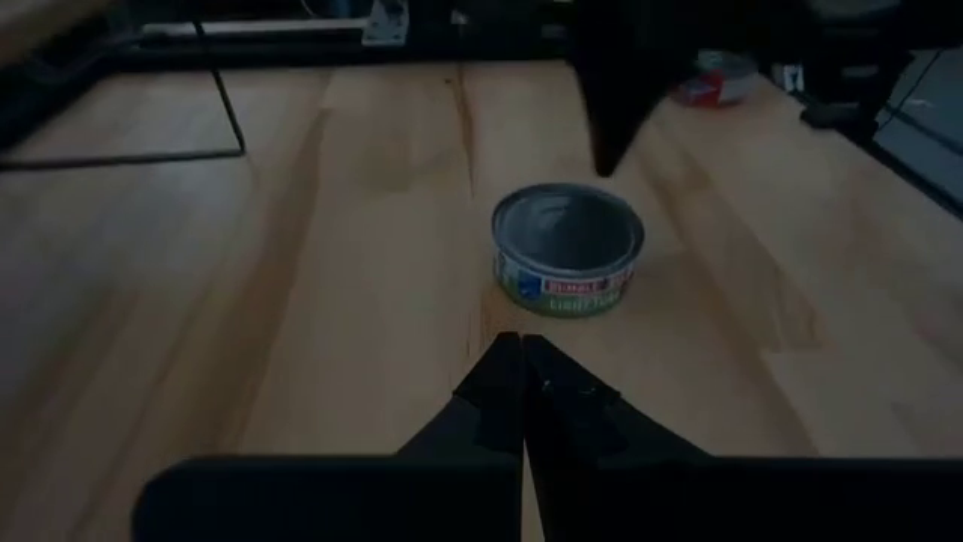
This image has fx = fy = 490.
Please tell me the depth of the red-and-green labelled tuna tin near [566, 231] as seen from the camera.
0.28m
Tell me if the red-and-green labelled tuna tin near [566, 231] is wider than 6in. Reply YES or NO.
NO
